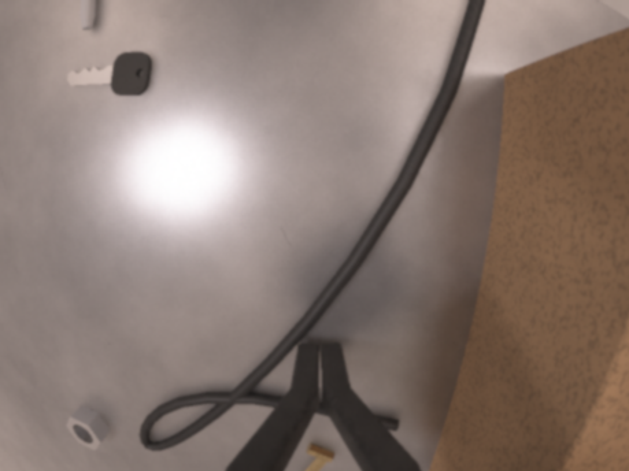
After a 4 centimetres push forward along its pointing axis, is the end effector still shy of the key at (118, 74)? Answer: No.
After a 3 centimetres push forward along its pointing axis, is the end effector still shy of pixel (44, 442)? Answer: No.
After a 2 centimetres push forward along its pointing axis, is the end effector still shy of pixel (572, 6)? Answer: No.
